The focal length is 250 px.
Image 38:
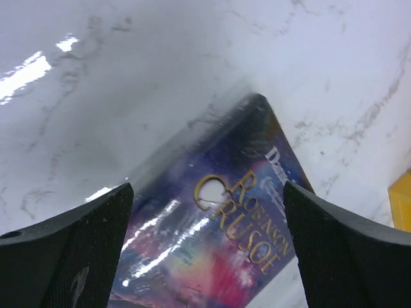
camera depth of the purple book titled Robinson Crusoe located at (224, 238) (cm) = 18.7
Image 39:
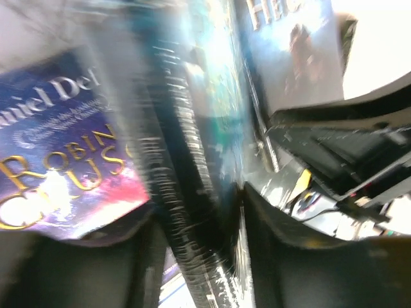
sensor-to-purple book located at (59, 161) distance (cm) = 17.7
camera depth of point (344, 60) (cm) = 32.2
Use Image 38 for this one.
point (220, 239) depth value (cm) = 18.5
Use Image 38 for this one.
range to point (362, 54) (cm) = 21.7
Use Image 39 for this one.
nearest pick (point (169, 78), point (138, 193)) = point (169, 78)
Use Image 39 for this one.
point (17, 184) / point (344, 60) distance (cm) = 36.9
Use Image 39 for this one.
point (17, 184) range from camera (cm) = 16.5
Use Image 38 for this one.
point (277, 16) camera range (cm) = 17.2
